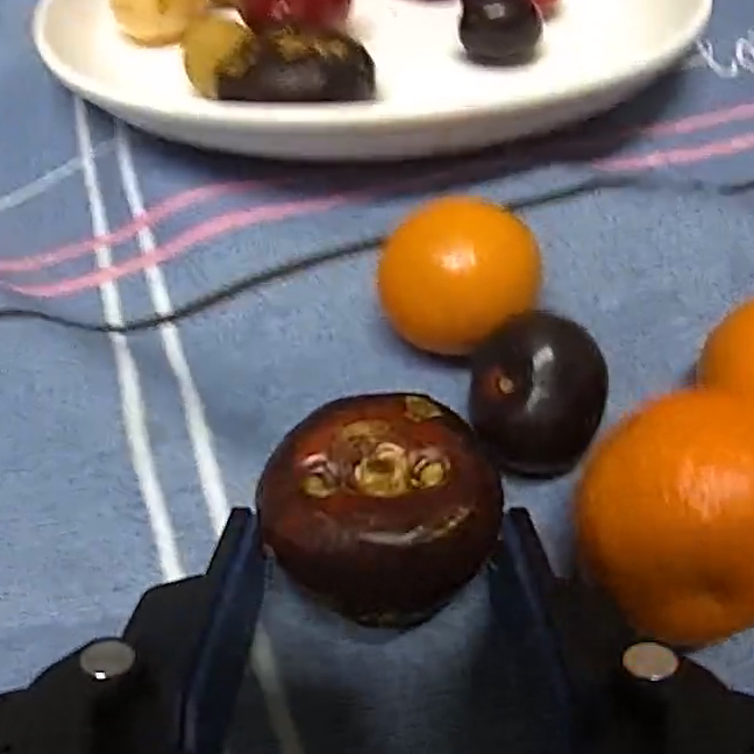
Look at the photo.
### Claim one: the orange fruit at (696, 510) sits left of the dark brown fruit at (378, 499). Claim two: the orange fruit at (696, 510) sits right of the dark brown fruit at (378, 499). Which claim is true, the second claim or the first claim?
the second claim

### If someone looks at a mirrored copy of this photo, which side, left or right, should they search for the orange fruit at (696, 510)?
left

